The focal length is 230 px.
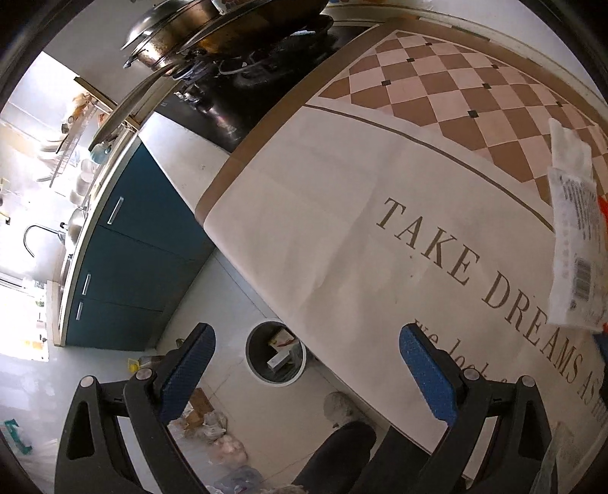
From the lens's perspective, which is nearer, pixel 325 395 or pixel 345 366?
pixel 345 366

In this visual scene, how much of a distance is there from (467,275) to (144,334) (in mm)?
1676

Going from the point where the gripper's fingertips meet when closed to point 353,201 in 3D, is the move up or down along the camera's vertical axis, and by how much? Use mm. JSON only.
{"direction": "up", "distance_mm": 87}

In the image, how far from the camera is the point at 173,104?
538 millimetres

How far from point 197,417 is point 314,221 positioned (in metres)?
1.285

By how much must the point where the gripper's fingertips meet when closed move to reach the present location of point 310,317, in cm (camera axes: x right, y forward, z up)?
(0.5, 6.4, -1.7)

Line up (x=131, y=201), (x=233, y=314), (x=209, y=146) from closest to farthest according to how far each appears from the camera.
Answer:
(x=209, y=146)
(x=131, y=201)
(x=233, y=314)

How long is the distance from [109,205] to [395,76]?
1.032 meters

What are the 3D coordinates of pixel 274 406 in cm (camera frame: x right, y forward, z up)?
(-14.4, 93.5, -71.6)

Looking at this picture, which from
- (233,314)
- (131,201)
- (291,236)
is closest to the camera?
(291,236)

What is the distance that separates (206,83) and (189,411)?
1.451m

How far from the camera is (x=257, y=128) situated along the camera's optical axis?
0.962 ft

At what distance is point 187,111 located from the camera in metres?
0.451

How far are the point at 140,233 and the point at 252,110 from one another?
2.904ft

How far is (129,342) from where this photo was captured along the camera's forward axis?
112.0cm

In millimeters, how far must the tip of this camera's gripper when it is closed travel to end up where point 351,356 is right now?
73

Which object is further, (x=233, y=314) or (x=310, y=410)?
(x=233, y=314)

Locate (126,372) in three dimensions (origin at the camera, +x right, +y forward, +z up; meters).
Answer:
(-1.104, 0.977, -0.716)

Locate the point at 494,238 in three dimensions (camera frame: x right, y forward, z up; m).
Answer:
(0.163, 0.148, 0.016)

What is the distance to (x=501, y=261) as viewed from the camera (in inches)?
5.56

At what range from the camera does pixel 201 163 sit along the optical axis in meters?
0.331

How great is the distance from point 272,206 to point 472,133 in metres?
0.240

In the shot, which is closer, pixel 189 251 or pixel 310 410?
pixel 310 410

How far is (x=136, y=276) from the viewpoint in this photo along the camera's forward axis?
3.177 feet

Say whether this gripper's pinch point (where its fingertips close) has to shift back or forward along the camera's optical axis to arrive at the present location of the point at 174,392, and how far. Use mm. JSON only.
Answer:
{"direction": "back", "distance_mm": 66}

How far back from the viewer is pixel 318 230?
21.4 cm

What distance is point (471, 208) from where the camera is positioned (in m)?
0.162
